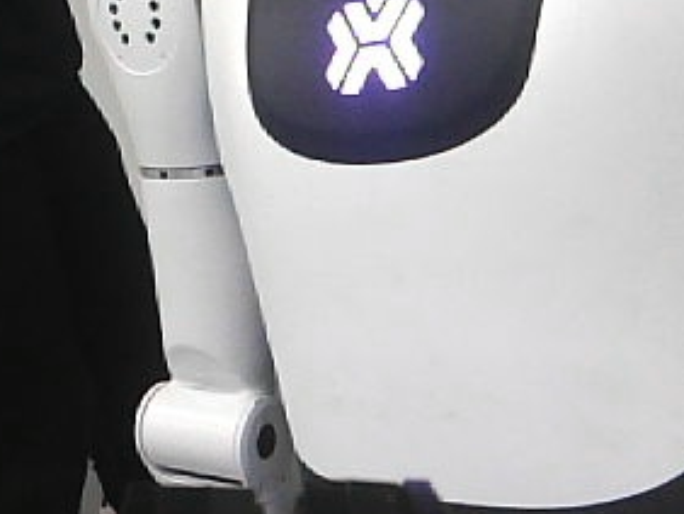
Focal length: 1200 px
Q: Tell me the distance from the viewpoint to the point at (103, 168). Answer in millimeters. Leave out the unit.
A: 1794
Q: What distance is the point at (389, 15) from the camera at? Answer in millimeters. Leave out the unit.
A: 578
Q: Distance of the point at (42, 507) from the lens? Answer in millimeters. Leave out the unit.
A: 1721
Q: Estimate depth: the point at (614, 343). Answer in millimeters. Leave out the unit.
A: 579
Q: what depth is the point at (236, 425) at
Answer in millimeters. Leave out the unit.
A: 809
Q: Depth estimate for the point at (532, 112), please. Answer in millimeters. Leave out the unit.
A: 552
